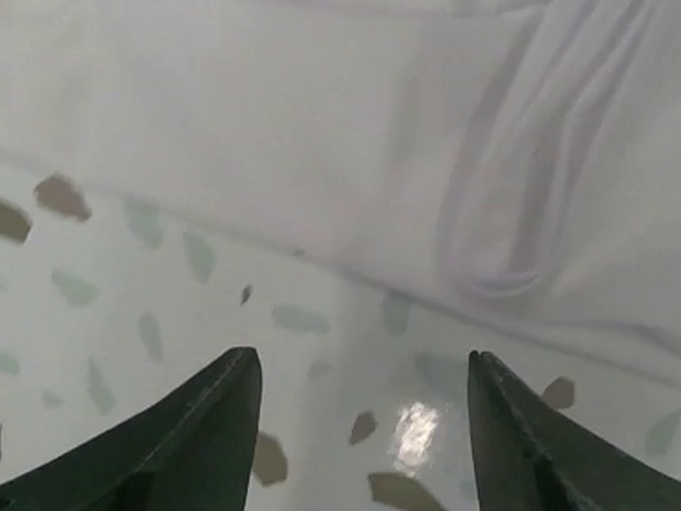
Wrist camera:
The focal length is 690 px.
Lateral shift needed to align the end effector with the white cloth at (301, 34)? 1.9 centimetres left.
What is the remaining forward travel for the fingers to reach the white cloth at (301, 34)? 9.2 centimetres.
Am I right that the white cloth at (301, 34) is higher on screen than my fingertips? Yes.
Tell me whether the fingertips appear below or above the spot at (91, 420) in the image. Above.
